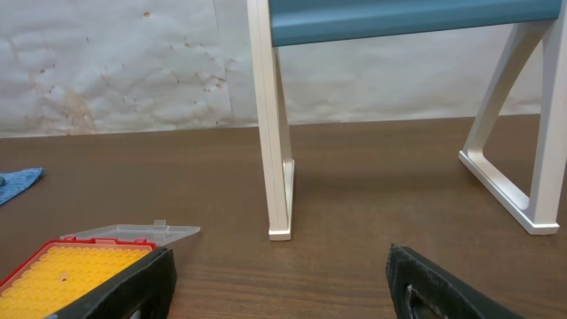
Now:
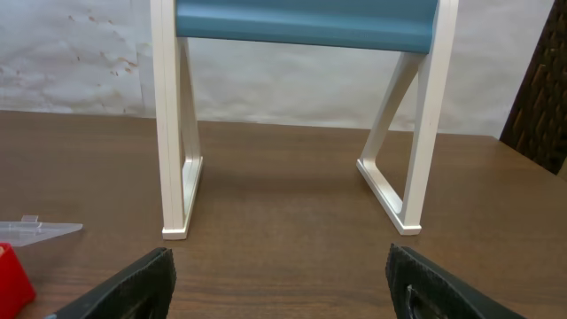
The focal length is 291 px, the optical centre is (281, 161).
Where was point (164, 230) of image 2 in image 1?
[270, 231]
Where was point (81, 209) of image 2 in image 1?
[196, 213]
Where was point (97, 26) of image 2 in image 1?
[192, 50]
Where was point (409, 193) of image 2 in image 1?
[539, 185]
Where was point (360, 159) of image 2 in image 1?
[463, 151]
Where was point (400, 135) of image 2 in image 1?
[509, 119]
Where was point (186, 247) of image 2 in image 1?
[292, 248]
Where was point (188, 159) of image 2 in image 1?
[284, 162]
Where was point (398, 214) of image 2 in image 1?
[524, 211]
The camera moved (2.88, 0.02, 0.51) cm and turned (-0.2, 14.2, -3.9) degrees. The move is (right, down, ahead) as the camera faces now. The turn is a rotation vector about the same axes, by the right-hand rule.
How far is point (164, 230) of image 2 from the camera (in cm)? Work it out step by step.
Match in image 1: (270, 231)
Lens distortion: small
Corrected for the turn = (270, 231) rotated by (0.2, -14.2, 3.9) degrees = (191, 229)
Parallax in x = 191 - 164 = 27 px
Pixels from centre = 191 - 281 = -90 px
Depth = (focal length * move right - pixels from centre * move ahead) / parallax = (291 * 2.88 - (-90) * 0.51) / 27 = (838.08 - (-45.9)) / 27 = 883.98 / 27 = 32.7 cm
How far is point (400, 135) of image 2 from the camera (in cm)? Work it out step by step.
Match in image 1: (509, 119)
Lens distortion: small
Corrected for the turn = (509, 119) rotated by (0.2, -14.2, 3.9) degrees = (412, 135)
Parallax in x = 412 - 400 = 12 px
Pixels from centre = 412 - 281 = 131 px
Depth = (focal length * move right - pixels from centre * move ahead) / parallax = (291 * 2.88 - 131 * 0.51) / 12 = (838.08 - 66.81) / 12 = 771.27 / 12 = 64.3 cm
